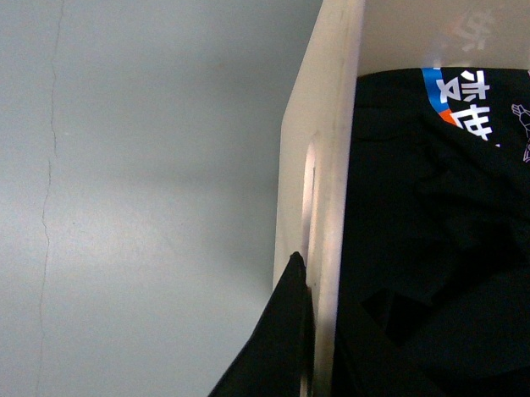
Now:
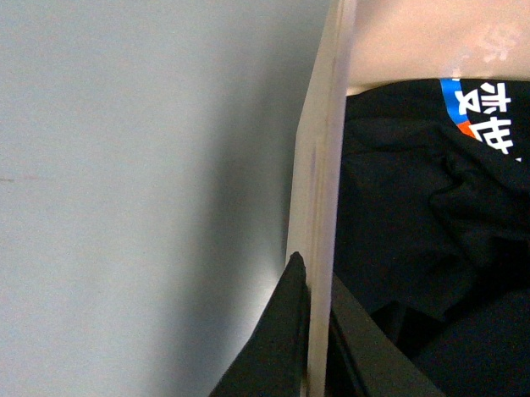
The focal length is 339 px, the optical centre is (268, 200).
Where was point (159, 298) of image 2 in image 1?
[129, 284]
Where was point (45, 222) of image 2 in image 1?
out of view
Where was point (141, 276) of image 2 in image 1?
[107, 260]
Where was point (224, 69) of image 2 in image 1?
[196, 17]
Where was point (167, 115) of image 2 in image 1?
[129, 72]
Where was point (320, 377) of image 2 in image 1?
on the gripper
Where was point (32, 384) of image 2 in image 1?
out of view
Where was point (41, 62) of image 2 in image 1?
out of view
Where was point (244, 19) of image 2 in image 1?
out of view
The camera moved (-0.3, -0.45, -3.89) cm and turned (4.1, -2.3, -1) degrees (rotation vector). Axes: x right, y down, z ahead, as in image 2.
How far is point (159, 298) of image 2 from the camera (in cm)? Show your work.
Match in image 1: (129, 284)
Lens distortion: small
Corrected for the turn = (129, 284) rotated by (-4.1, 2.3, 1) degrees = (140, 306)
Shift in x = 140 - 159 = -19 px
Pixels from centre = 140 - 268 = -128 px
Depth = (focal length * move right - pixels from centre * move ahead) / shift = (339 * (-0.3) - (-128) * (-3.89)) / (-19) = (-101.7 - 497.92) / (-19) = -599.62 / (-19) = 31.6 cm
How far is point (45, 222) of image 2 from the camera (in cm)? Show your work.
Match in image 1: out of view, so can't triangulate
Estimated depth: about 31.6 cm
